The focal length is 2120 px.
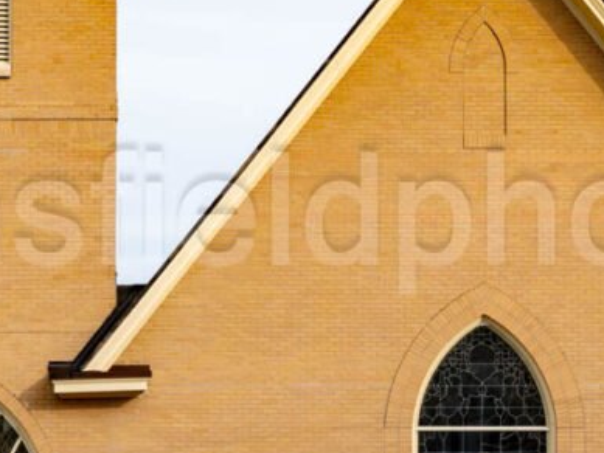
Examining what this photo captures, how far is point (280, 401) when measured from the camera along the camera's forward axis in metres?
27.3

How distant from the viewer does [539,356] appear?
90.5 ft

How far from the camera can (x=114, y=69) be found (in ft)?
91.7

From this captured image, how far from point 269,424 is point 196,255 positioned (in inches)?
93.4

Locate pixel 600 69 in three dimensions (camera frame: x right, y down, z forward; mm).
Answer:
(3949, -2088, 28032)

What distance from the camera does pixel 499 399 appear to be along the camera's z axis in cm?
2773

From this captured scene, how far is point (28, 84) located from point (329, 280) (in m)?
4.73

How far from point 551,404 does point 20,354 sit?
6.91 m

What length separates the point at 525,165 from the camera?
27933mm

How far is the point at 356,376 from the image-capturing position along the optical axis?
27.4 meters

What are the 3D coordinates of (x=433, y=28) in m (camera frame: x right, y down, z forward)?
(1.74, -2.62, 27.99)

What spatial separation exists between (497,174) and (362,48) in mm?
2428

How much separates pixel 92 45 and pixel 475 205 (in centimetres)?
546

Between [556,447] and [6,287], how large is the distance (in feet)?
24.3

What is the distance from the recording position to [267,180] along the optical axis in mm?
27649

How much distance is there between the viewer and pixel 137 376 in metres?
26.9

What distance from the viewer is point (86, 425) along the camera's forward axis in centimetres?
2723

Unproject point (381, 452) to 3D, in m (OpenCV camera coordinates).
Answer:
(1.02, 2.91, 27.30)
